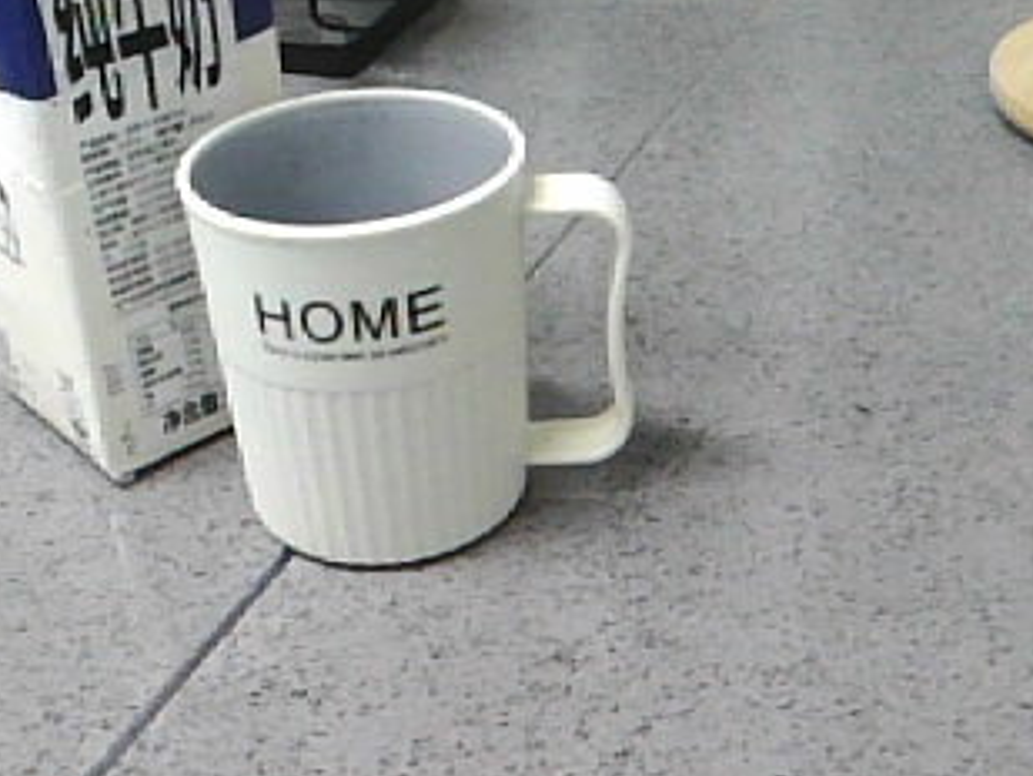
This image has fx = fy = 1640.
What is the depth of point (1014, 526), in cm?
41.7
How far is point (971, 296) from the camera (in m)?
0.51
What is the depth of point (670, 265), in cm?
53.8
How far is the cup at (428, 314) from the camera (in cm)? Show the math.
Physical span ≈ 11.5 cm
Edges: (376, 91), (480, 537)
Span in the image = √((480 − 376)² + (537 − 91)²) = 458 px
Distance = focal length × physical span / span in the image = 1640 × 11.5 / 458 = 41.2 cm
